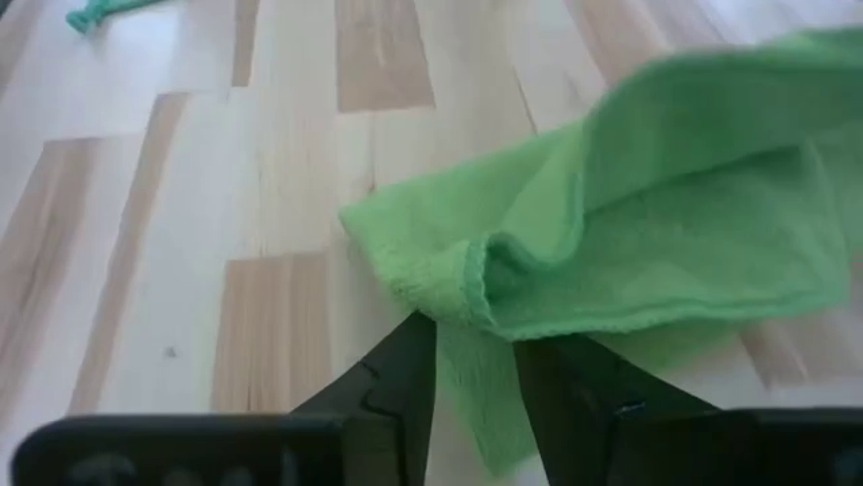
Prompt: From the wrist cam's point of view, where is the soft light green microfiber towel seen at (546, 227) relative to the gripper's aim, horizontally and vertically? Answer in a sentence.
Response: Shift it 23 mm right and 16 mm up.

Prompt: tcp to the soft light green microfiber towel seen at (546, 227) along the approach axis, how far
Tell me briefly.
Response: Around 26 mm to go.

